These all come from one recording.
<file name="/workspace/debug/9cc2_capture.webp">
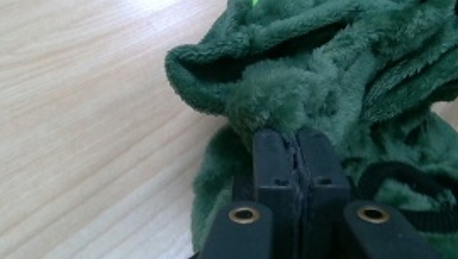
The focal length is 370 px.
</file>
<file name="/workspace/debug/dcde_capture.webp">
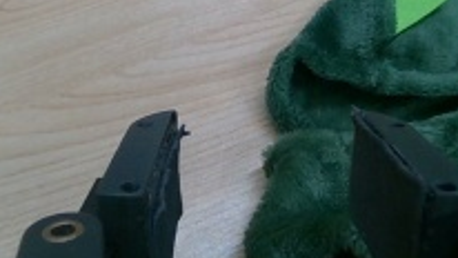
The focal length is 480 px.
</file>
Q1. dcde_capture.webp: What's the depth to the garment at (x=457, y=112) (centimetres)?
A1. It's roughly 16.8 centimeters from the lens.

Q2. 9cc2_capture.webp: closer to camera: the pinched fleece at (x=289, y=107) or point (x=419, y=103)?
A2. The pinched fleece at (x=289, y=107) is nearer.

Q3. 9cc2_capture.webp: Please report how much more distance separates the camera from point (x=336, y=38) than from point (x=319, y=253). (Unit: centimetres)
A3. Estimated 6.6 centimeters.

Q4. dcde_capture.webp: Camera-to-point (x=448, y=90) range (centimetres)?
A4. Depth: 17.2 centimeters.

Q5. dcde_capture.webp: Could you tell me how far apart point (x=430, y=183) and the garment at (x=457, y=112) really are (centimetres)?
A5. Looks like 10.6 centimeters.

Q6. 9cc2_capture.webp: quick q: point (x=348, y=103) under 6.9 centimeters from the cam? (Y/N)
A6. N

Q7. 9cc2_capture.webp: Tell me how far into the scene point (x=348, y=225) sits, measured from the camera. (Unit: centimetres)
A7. 6.7 centimeters from the camera.

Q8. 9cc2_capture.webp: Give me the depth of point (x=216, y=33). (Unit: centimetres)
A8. It's about 14.8 centimeters away.

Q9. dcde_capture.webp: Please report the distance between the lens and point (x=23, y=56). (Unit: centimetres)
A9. I'd estimate 18.3 centimeters.

